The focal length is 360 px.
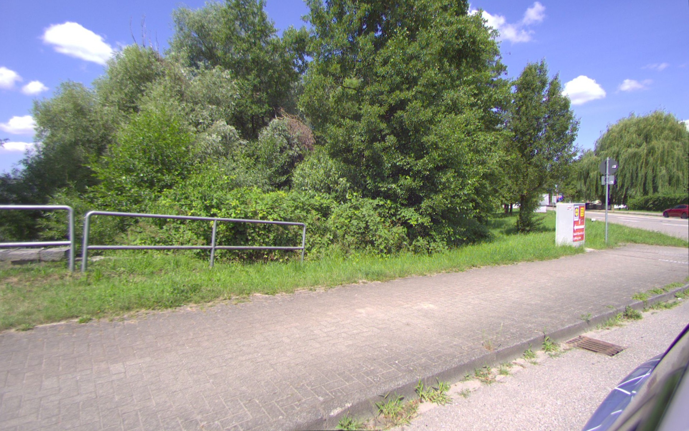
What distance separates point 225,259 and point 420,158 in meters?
6.46

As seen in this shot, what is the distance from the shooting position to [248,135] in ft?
96.7

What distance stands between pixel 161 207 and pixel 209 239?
1.98 meters

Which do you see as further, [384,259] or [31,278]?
[384,259]

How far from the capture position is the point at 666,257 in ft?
32.7

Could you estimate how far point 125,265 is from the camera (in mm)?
5810

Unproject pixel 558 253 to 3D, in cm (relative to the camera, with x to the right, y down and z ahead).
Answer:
(600, 110, 980)

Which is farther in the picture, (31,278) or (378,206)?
(378,206)

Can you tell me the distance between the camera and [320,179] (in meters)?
11.6

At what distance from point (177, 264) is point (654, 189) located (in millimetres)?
74295

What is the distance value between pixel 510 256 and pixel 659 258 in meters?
4.77

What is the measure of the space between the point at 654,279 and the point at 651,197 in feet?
205

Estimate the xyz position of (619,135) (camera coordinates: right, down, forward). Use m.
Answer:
(48.09, -12.55, 61.26)

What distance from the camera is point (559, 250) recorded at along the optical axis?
10.0 m

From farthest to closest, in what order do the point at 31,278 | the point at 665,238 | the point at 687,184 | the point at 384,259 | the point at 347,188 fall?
the point at 687,184 > the point at 665,238 > the point at 347,188 > the point at 384,259 > the point at 31,278

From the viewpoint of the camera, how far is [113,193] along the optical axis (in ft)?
41.7

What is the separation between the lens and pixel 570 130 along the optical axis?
21233 millimetres

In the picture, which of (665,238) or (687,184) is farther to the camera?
(687,184)

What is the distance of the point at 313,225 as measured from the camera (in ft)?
31.3

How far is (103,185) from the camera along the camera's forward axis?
1173 centimetres

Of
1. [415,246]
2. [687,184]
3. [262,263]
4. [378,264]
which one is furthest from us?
[687,184]

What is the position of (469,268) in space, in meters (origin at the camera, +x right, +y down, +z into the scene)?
(2.72, 1.16, 7.48)

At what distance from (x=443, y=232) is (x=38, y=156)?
21962mm
